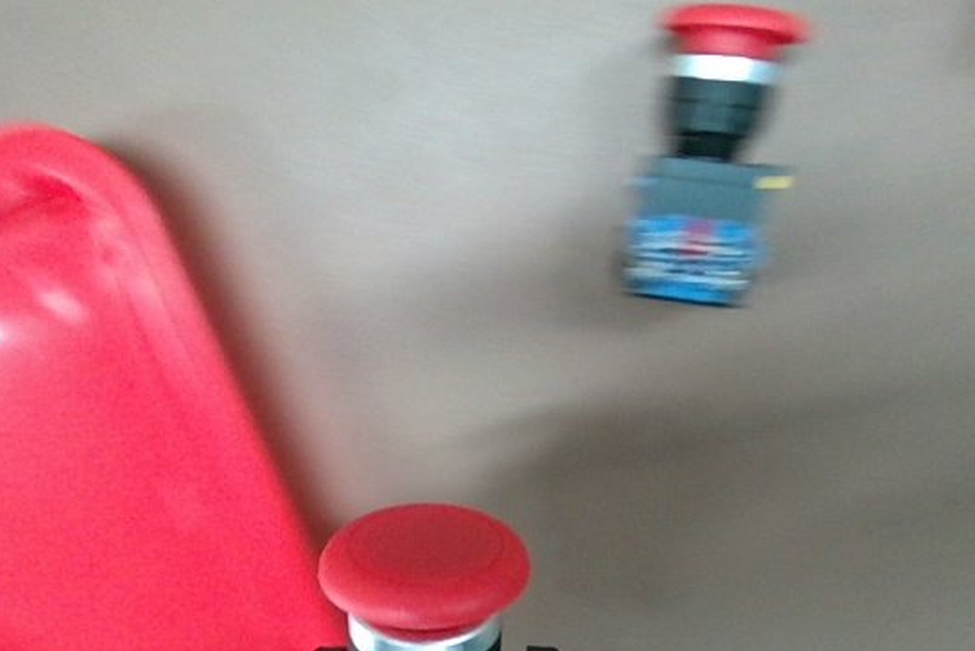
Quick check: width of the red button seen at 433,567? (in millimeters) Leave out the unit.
40

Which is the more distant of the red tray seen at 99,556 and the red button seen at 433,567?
red tray

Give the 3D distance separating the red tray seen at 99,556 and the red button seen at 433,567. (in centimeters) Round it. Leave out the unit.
20

